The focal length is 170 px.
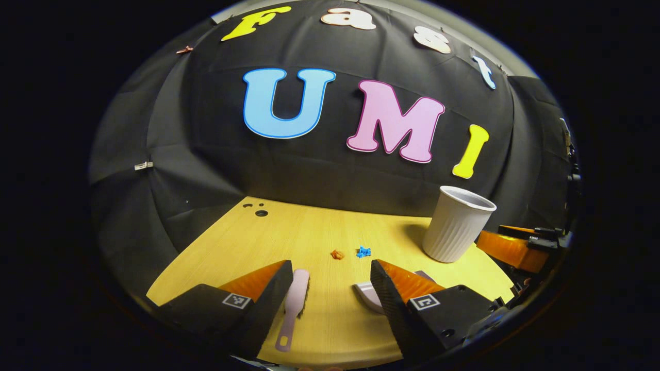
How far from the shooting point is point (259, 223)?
547mm

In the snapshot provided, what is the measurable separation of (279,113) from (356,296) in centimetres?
68.2

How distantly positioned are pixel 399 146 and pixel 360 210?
35.3cm

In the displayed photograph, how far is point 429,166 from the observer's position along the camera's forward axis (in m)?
0.588

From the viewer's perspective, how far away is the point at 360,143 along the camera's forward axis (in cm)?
56.6

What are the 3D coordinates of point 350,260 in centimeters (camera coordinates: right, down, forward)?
(6.0, 24.0, 43.9)

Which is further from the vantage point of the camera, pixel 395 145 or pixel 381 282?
pixel 395 145

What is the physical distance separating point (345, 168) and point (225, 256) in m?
0.531

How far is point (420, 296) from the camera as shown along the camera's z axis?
7.0cm

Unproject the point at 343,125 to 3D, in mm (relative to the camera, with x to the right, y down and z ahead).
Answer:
(47, -251, 544)

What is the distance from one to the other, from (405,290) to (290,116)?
0.611 metres

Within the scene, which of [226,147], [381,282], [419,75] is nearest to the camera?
[381,282]

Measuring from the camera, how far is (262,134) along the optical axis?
55.6 centimetres

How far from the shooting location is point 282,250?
439 mm

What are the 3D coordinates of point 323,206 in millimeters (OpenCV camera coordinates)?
(-28, 93, 723)

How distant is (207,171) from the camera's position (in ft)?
2.015

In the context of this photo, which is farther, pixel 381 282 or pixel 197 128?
pixel 197 128

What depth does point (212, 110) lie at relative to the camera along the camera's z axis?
0.502 metres

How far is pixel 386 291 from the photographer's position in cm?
9.3

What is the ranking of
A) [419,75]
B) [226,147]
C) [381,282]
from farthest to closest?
[226,147] → [419,75] → [381,282]

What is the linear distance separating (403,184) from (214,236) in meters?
0.739

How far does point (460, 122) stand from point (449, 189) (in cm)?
33.8

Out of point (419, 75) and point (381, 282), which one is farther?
point (419, 75)
